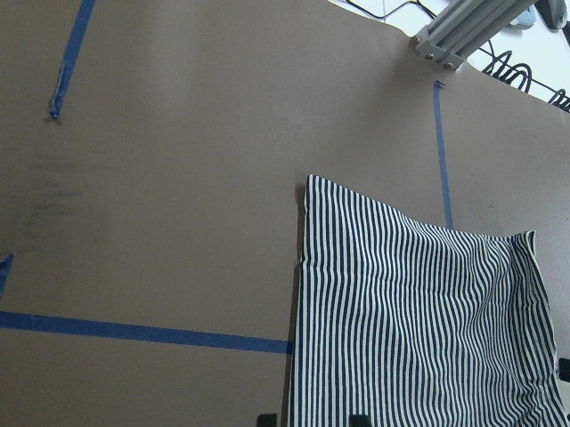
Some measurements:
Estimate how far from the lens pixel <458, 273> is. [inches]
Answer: 17.1
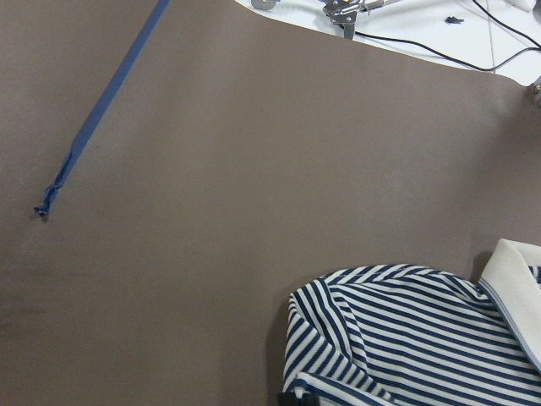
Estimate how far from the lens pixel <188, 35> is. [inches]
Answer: 14.1
